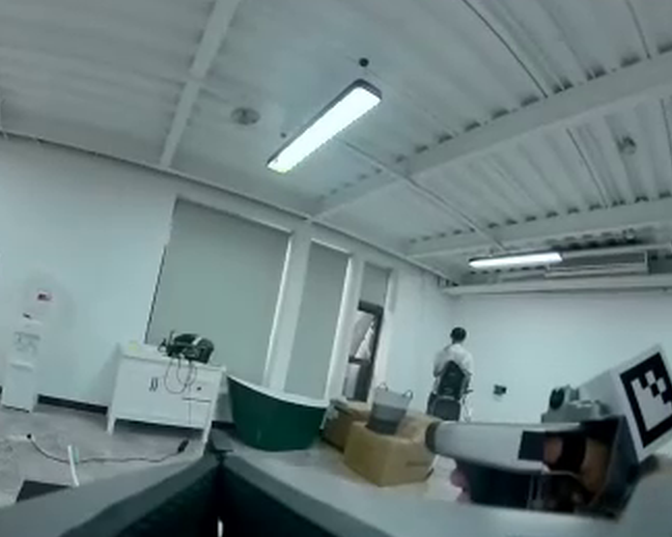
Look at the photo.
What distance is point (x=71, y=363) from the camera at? The depth at point (x=71, y=363) is 2.16 metres.
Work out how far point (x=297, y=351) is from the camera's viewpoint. The camera sees point (x=297, y=351) at a depth of 3.91 metres.
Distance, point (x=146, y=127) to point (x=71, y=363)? In the real scene, point (x=146, y=127) and point (x=71, y=363) are separated by 2.46 metres, point to point.
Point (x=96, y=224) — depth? Point (x=96, y=224) has a depth from the camera of 2.49 metres.
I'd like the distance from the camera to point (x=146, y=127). The distance between the lens and point (x=146, y=127) is 2.47 metres.
